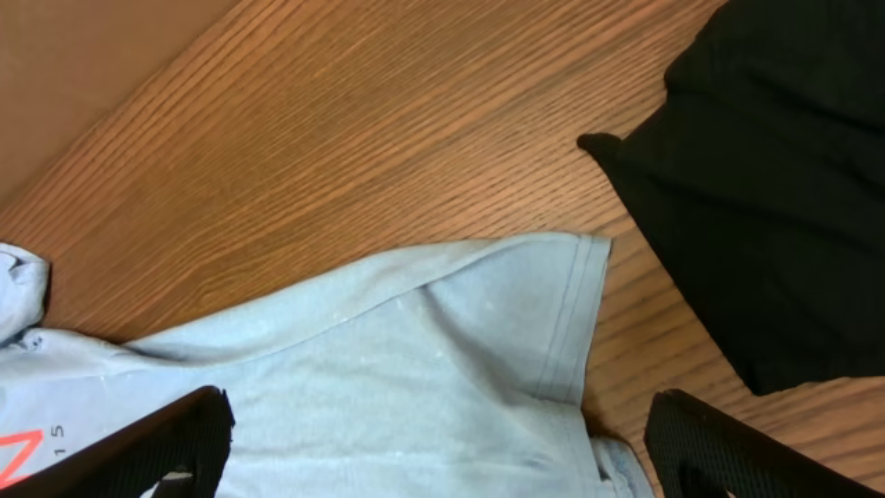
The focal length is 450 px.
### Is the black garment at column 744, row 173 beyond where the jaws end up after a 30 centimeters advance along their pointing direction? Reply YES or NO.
NO.

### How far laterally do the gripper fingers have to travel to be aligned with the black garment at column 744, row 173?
0.142 meters to the right.

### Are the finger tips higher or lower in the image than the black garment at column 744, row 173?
Lower.

